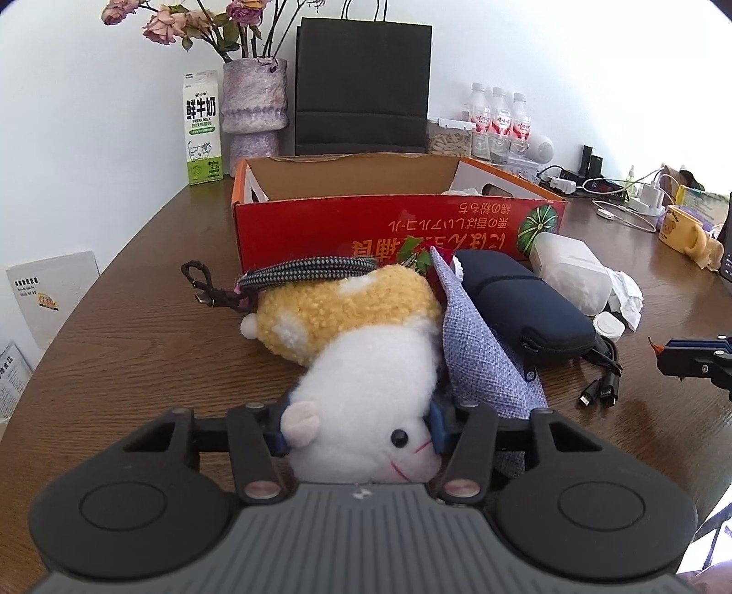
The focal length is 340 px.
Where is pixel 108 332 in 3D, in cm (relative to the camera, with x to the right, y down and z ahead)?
(-19.8, 2.1, 21.1)

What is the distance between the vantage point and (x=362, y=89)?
553 millimetres

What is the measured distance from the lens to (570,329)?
18.8 centimetres

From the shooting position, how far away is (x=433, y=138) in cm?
62.9

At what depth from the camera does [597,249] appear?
1.319 ft

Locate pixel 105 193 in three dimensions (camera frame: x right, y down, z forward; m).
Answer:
(-0.635, -0.277, 0.631)

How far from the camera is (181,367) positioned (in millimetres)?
190

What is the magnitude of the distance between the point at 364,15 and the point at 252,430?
0.781 metres

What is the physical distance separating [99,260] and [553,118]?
4.246 feet

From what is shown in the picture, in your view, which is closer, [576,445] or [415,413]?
[576,445]

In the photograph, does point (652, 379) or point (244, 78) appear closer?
point (652, 379)

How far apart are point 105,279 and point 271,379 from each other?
0.784ft

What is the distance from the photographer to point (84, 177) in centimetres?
59.1

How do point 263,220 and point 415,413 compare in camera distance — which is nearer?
point 415,413

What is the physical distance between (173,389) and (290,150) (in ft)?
2.003

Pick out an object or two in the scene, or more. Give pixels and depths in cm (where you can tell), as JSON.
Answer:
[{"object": "milk carton", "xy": [201, 128], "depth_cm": 54.2}, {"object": "black paper bag", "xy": [362, 87], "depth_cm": 55.0}, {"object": "red cardboard box", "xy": [394, 224], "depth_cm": 26.9}, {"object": "braided cord", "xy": [302, 270]}]

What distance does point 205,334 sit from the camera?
0.218m

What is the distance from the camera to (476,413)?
0.096 metres
